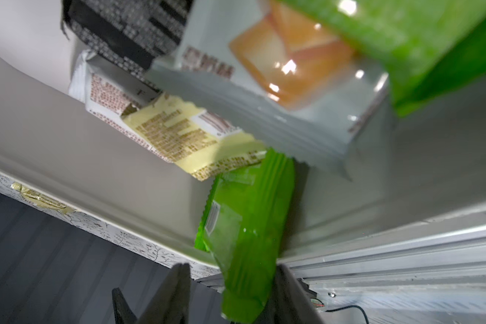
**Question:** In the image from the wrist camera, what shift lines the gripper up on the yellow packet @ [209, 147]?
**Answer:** Left: 10 millimeters, then up: 38 millimeters

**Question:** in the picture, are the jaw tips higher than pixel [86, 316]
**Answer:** Yes

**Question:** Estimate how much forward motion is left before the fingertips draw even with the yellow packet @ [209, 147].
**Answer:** 26 millimeters

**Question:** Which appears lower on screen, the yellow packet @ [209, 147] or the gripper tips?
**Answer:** The gripper tips

